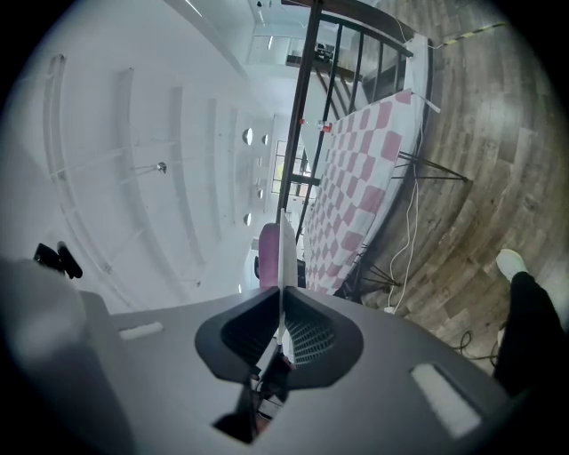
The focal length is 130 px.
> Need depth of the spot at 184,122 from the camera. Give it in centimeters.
249.8 cm.
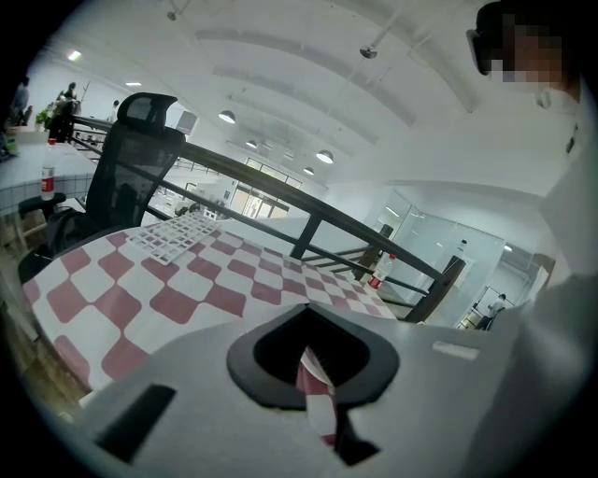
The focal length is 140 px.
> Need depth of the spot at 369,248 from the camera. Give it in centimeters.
263.6 cm.
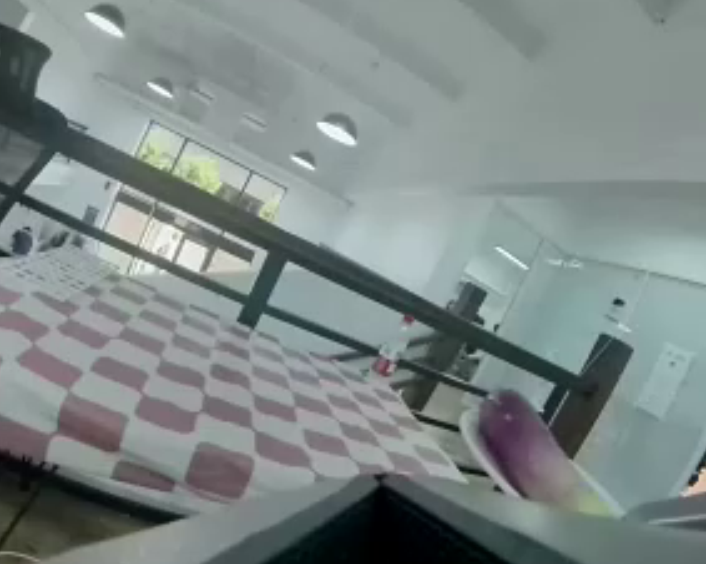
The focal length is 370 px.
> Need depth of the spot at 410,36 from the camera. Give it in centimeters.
390.7 cm.
